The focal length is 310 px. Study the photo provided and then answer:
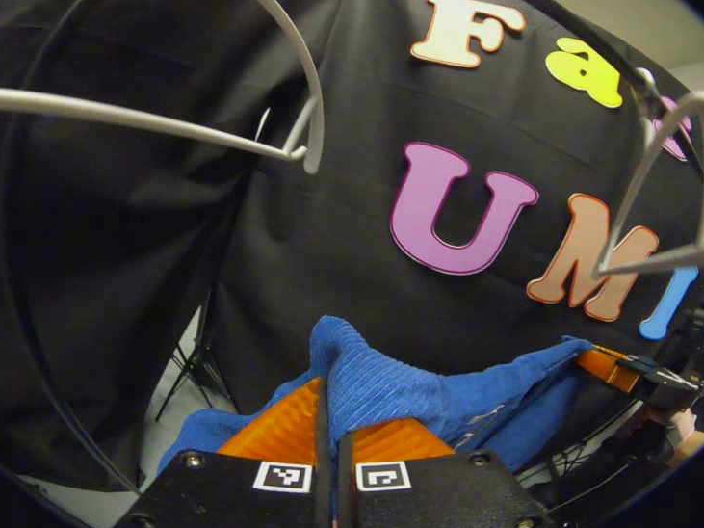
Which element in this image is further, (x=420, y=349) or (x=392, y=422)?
(x=420, y=349)

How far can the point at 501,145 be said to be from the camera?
552 millimetres

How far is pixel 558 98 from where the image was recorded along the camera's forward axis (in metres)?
0.49

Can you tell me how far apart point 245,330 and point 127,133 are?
646 mm

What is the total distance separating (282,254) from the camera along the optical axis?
27.99 inches

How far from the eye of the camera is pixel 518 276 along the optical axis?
59.8cm

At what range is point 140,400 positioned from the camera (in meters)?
0.60

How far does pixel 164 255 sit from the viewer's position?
0.52m

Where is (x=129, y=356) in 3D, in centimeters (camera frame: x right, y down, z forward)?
(-46.9, 23.6, 50.6)

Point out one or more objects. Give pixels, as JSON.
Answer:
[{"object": "blue garment", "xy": [412, 392]}]

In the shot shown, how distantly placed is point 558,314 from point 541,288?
0.346ft

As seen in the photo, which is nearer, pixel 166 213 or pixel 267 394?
pixel 166 213

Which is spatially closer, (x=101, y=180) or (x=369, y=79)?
(x=101, y=180)

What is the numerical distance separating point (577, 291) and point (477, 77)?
59.2 centimetres

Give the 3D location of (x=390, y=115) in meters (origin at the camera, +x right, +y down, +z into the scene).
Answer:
(0.089, -0.365, 0.594)

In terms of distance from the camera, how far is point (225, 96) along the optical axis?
48.4 cm

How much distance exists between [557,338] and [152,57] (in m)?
1.05

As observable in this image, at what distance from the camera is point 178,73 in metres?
0.36
